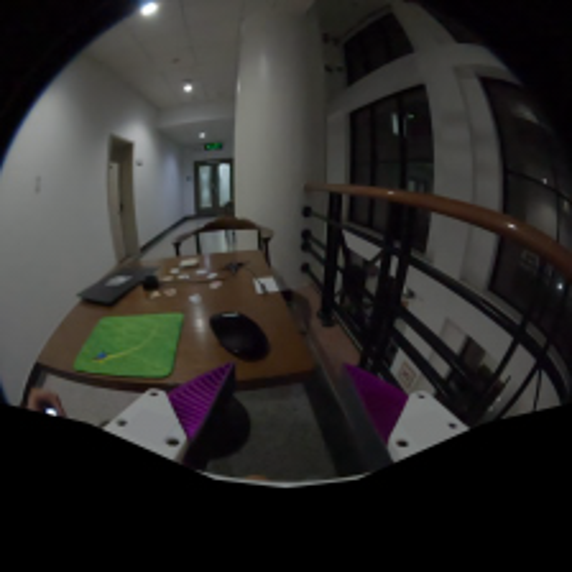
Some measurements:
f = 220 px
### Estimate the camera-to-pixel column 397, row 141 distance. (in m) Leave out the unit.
3.63

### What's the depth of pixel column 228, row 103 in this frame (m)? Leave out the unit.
3.35

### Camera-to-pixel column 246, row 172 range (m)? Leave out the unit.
1.66

